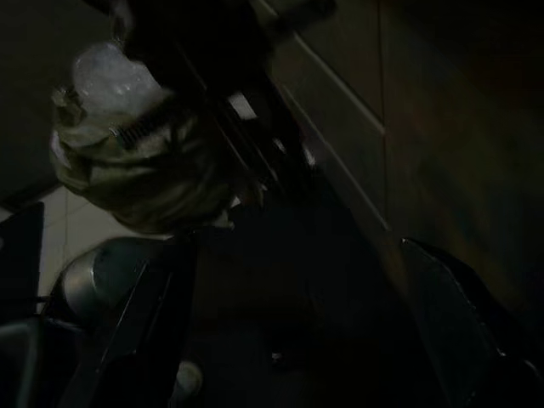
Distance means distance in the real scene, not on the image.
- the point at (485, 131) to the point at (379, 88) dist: 0.141 m
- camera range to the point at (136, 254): 0.327 m
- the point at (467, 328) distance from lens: 0.075 m
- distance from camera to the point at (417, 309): 0.097 m
